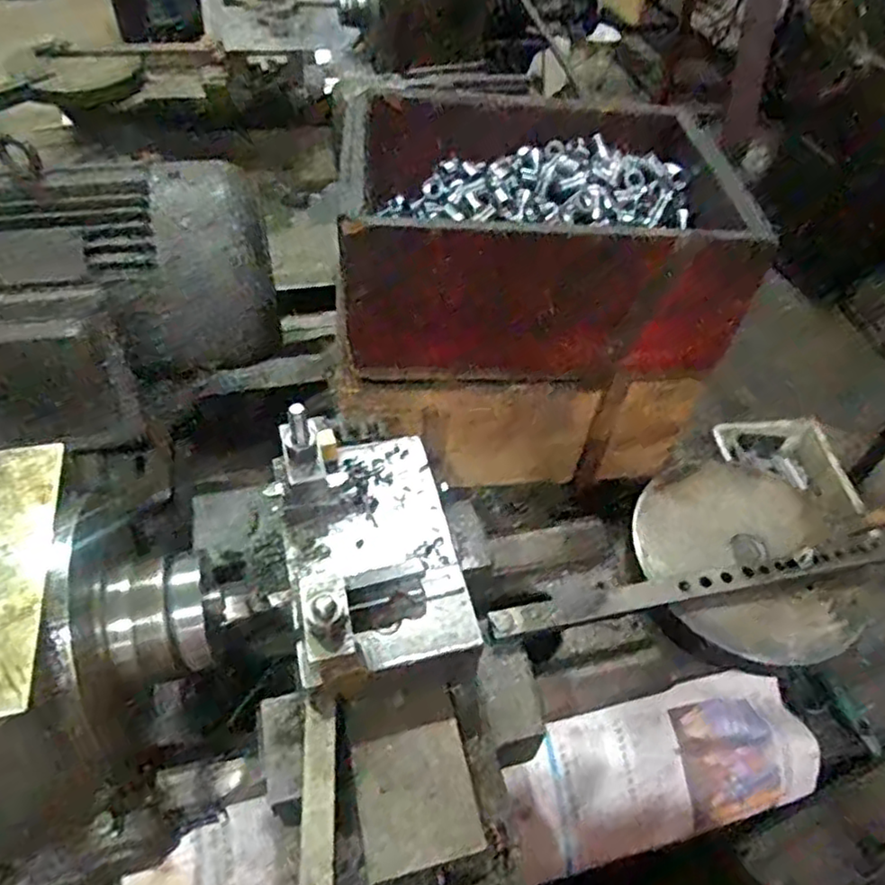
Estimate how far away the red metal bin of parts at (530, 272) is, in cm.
64.4
